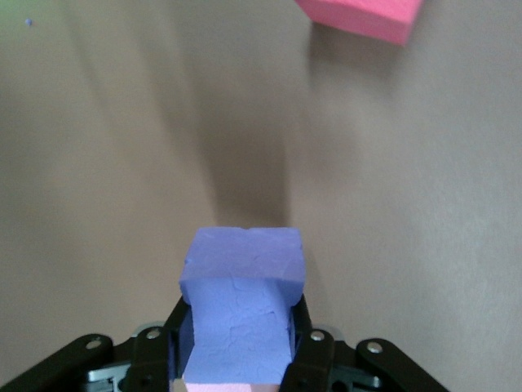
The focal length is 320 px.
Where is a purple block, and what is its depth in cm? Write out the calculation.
Pixel: (241, 282)
Opposite edges: (192, 305), (292, 305)
Span in pixels = 292 - 192 = 100 px
Real span ≈ 4.4 cm
Distance = focal length · real span / span in pixels = 320 · 4.4 / 100 = 14.1 cm
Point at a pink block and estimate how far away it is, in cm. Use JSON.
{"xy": [383, 20], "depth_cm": 14.7}
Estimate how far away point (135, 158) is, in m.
0.281
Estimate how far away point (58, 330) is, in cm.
39.1
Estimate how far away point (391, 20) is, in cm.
14.3
